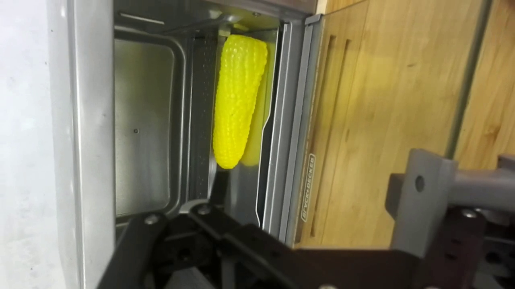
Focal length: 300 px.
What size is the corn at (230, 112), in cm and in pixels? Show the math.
Actual size ~ 15.6 cm
Edges: (218, 163), (248, 37)
Apparent size = sqrt((248 - 218)**2 + (163 - 37)**2) = 130 px
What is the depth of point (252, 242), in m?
0.090
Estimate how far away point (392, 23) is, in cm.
27.2
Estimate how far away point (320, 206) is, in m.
0.345
